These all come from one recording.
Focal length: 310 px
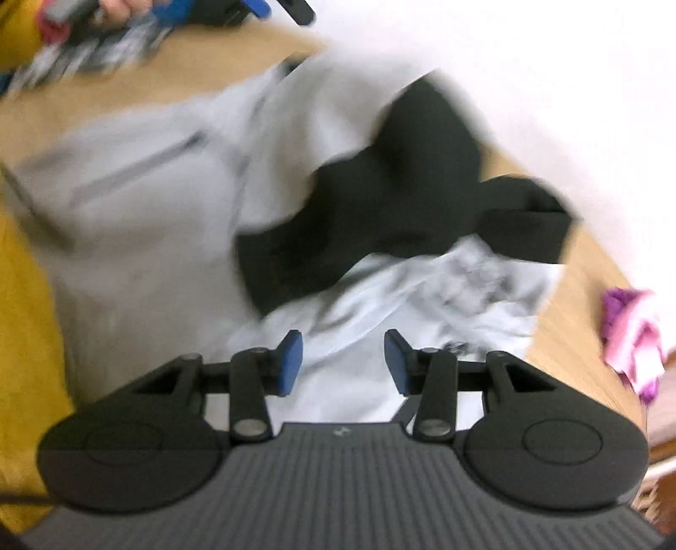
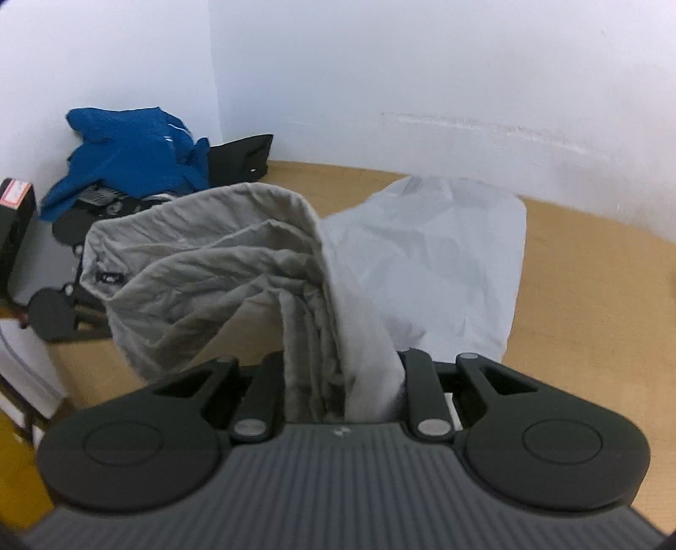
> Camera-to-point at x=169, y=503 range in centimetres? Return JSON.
{"value_cm": 3.9}
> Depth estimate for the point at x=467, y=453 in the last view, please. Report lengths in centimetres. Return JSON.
{"value_cm": 5.3}
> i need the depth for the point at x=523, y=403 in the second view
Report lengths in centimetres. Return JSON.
{"value_cm": 6.4}
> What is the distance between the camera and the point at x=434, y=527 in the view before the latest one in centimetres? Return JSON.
{"value_cm": 3.7}
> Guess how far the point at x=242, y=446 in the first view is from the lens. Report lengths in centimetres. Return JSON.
{"value_cm": 5.6}
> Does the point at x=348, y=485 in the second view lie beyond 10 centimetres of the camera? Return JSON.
{"value": false}
